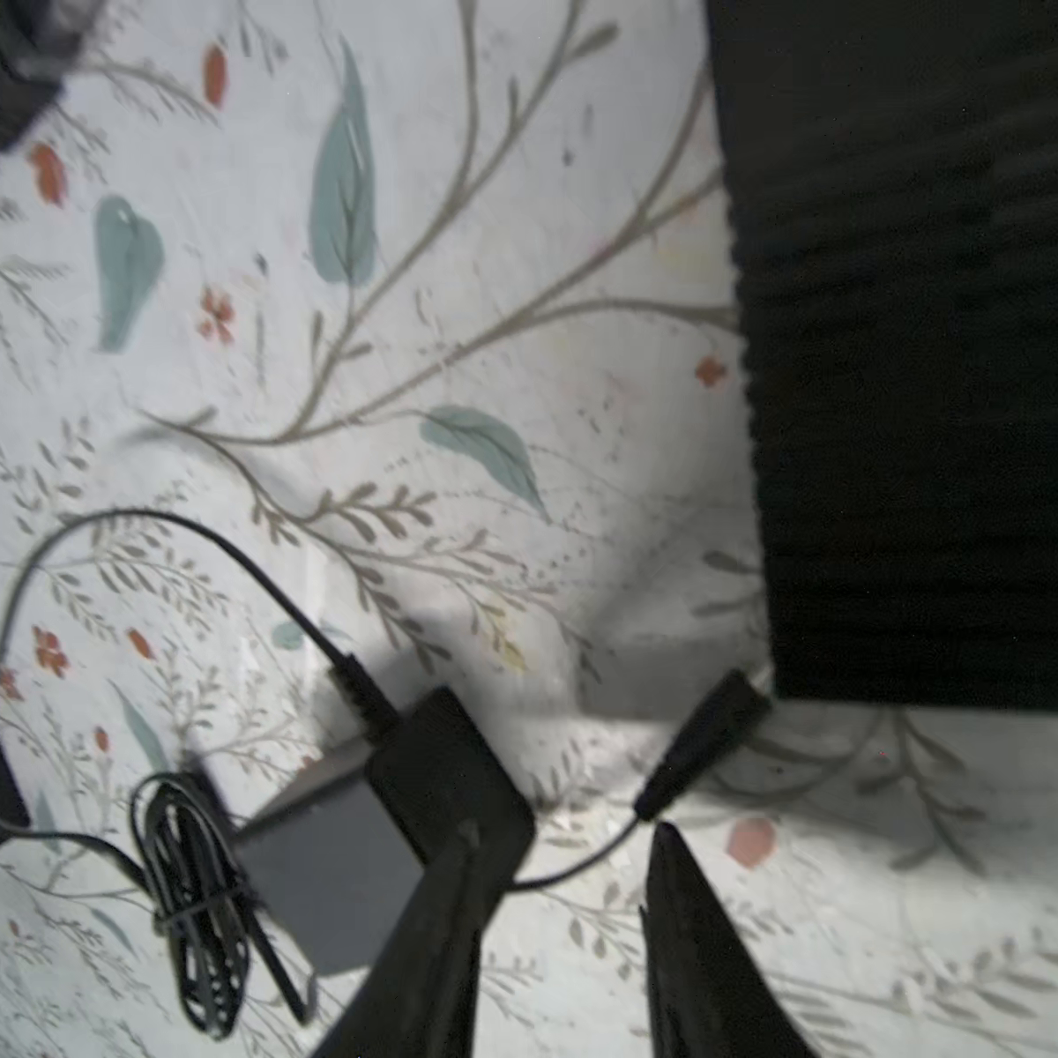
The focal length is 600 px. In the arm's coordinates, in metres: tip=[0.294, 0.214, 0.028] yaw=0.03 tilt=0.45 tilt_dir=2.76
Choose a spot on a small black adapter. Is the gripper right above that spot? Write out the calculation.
Small black adapter: pixel (455, 779)
Spot straight below the gripper: (599, 776)
Error right in the image ≈ -0.024 m
Error up in the image ≈ 0.001 m
Image right, in the arm's axes = (cos(yaw), sin(yaw)) = (cos(0.03), sin(0.03)) = (1.000, 0.030)
Image up, in the arm's axes = (-sin(yaw), cos(yaw)) = (-0.030, 1.000)
Move = error right × image right + error up × image up = -0.024 × (1.000, 0.030) + 0.001 × (-0.030, 1.000) = (-0.024, 0.000) m
Target = tip + move = (0.294, 0.214) + (-0.024, 0.000) = (0.270, 0.214) m
Length of the move = √((-0.024)² + 0.000²) = 0.024 m
Lined up (within 0.02 m)? 0.024 ≥ 0.02, so no
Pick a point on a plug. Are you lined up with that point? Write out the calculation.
Plug: pixel (700, 753)
Spot straight below the gripper: (599, 776)
Error right in the image ≈ 0.018 m
Error up in the image ≈ 0.013 m
Image right, in the arm's axes = (cos(yaw), sin(yaw)) = (cos(0.03), sin(0.03)) = (1.000, 0.030)
Image up, in the arm's axes = (-sin(yaw), cos(yaw)) = (-0.030, 1.000)
Move = error right × image right + error up × image up = 0.018 × (1.000, 0.030) + 0.013 × (-0.030, 1.000) = (0.018, 0.014) m
Target = tip + move = (0.294, 0.214) + (0.018, 0.014) = (0.312, 0.228) m
Length of the move = √(0.018² + 0.014²) = 0.023 m
Lined up (within 0.02 m)? 0.023 ≥ 0.02, so no
